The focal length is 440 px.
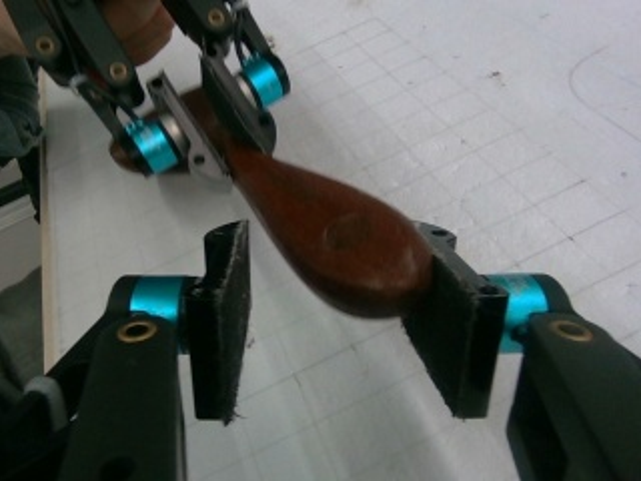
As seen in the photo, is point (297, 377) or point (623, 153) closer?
point (297, 377)

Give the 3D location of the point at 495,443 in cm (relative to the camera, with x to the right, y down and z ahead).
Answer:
(5.4, 6.4, 14.1)

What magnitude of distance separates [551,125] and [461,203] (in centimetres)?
6.1

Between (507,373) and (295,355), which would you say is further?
(295,355)

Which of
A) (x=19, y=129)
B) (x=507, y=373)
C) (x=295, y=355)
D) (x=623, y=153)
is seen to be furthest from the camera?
(x=19, y=129)

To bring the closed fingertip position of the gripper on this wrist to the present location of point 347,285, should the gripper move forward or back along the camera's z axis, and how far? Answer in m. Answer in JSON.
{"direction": "back", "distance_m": 0.029}

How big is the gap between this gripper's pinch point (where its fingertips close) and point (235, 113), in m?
0.06

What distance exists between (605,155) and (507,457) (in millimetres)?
135

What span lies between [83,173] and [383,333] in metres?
0.21

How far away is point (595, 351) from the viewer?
0.219ft

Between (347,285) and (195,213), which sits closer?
(347,285)

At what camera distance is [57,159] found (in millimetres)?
277

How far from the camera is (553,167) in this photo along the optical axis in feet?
0.65

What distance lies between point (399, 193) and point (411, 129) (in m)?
0.04

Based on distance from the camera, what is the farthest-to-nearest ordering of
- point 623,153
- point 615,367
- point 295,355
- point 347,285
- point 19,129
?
point 19,129, point 623,153, point 295,355, point 347,285, point 615,367

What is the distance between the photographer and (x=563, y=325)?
7.3 centimetres

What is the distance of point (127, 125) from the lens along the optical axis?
136 millimetres

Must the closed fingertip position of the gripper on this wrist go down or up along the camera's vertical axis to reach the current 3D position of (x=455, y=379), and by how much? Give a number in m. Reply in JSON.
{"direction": "down", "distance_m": 0.019}

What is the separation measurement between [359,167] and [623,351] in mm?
164

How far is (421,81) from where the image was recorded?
0.815 feet

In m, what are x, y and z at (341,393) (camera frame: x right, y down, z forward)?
(0.007, 0.055, 0.158)

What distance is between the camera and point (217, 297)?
72 millimetres

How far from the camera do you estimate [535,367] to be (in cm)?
6.9

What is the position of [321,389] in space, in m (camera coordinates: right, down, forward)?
(0.000, 0.055, 0.160)

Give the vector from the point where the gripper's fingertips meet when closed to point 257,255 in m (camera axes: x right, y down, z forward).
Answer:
(-0.028, 0.001, 0.087)

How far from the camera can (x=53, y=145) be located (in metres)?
0.29

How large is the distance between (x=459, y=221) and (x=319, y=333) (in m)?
0.08
